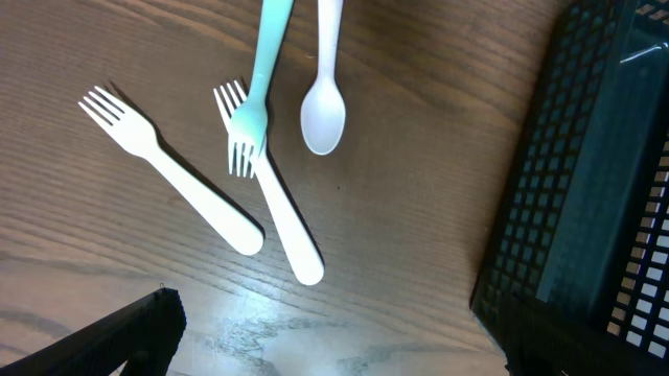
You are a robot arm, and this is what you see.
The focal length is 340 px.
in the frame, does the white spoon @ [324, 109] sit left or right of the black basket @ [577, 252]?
left
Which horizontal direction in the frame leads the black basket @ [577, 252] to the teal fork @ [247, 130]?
left
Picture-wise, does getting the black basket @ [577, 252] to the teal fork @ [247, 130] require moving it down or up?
up
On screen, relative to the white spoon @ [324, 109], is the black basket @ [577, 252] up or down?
down
